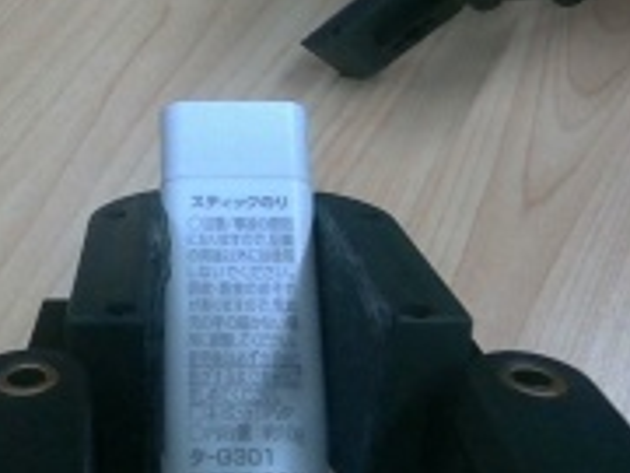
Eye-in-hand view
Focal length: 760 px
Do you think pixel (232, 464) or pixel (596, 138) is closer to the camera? pixel (232, 464)
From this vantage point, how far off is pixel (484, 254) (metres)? 0.216
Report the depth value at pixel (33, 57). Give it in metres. 0.236
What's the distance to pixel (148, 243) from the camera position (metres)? 0.088
